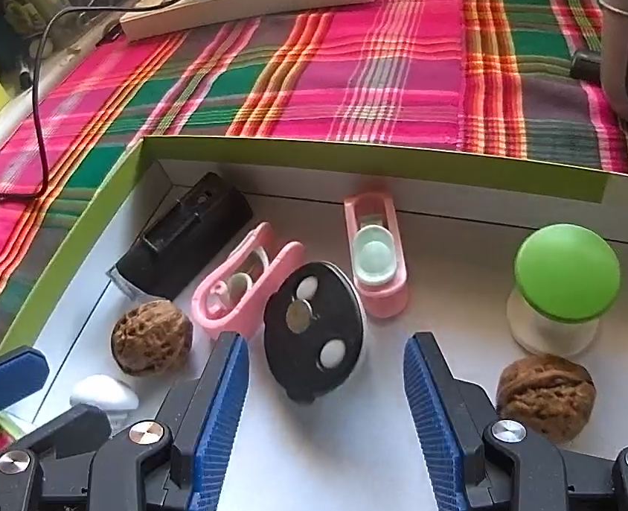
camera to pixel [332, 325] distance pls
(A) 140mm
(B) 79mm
A
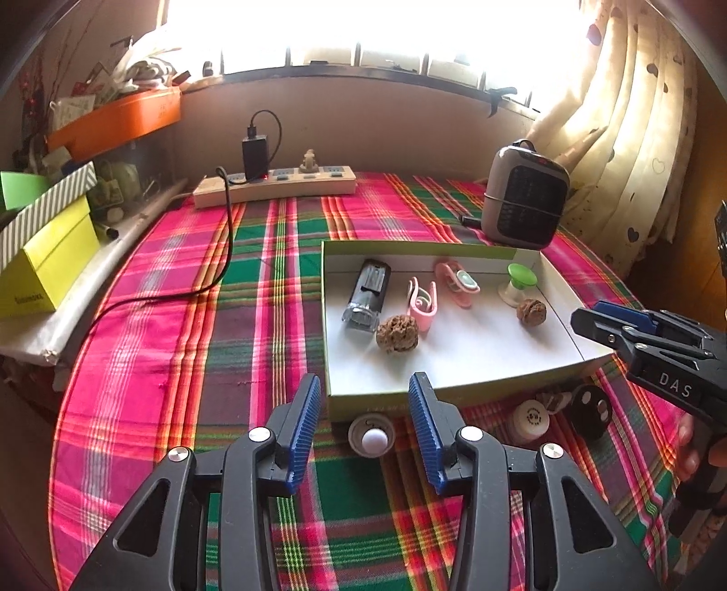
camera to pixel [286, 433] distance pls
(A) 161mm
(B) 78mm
B
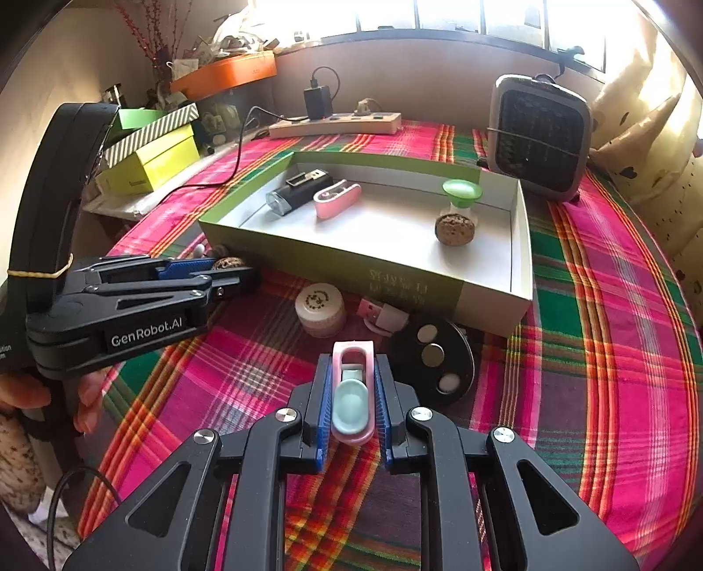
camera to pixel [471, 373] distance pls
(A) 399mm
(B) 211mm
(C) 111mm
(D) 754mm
C
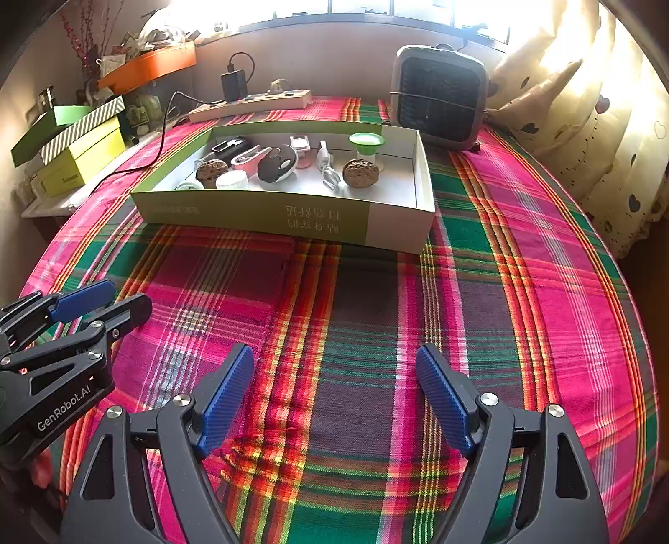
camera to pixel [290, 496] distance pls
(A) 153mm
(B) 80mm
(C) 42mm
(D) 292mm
B
